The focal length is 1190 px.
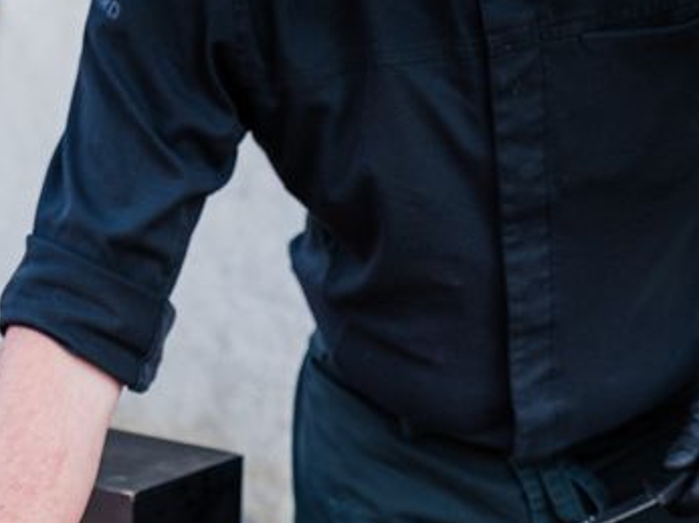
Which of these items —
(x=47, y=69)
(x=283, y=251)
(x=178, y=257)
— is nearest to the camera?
(x=178, y=257)

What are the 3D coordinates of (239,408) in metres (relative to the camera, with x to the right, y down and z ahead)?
(-0.35, 0.47, 3.74)

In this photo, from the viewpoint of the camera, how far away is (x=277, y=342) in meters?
3.57

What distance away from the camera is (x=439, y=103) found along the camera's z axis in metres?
1.33

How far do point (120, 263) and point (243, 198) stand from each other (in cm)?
236

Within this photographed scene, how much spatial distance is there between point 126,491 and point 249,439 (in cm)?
243

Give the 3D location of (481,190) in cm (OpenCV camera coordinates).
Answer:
(15, -8, 137)

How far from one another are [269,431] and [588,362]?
231 cm

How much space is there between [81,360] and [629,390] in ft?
2.20

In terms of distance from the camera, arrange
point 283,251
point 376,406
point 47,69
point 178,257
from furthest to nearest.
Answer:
1. point 47,69
2. point 283,251
3. point 376,406
4. point 178,257

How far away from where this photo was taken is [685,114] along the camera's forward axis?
4.62 ft

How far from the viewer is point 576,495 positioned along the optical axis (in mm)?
1473

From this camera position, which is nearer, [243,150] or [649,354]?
[649,354]

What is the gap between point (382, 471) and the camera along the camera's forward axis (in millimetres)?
1559

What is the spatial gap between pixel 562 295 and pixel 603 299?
53mm

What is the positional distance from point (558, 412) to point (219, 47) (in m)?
0.58

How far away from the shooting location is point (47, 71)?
4168 mm

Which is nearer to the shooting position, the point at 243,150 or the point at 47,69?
the point at 243,150

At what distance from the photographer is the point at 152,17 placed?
1.25m

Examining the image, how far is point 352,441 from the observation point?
62.4 inches

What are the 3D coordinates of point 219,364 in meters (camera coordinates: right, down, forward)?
(-0.42, 0.33, 3.78)

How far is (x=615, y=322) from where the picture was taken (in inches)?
56.6
